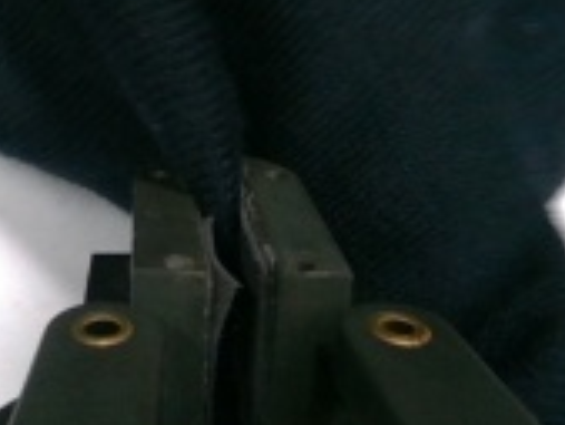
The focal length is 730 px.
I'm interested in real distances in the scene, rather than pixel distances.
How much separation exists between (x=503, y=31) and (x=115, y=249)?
0.253 ft

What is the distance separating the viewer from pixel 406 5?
0.114 m

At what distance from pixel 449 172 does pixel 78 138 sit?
5.2 centimetres

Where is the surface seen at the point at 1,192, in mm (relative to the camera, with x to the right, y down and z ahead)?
(-41, -3, 102)

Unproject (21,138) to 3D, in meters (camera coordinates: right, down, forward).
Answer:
(-0.035, -0.010, 0.092)

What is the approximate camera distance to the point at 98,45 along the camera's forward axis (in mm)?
89

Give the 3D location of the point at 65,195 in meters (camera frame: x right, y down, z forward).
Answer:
(-0.030, -0.002, 0.098)

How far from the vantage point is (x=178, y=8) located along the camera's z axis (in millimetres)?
89

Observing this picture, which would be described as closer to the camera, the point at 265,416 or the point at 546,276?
the point at 265,416

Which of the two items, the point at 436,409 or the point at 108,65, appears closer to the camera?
the point at 436,409

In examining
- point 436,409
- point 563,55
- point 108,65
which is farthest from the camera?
point 563,55

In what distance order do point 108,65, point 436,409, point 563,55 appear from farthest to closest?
point 563,55 > point 108,65 > point 436,409

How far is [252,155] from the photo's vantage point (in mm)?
107

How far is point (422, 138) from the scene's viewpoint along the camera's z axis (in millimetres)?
108

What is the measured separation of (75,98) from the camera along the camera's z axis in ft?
0.304

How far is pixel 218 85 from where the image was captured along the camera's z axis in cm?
9.2

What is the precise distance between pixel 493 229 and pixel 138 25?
58 millimetres

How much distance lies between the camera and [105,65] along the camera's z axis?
0.297ft

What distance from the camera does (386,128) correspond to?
10.6 centimetres

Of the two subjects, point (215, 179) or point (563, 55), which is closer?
point (215, 179)

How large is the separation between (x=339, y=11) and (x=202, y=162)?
3.2 cm
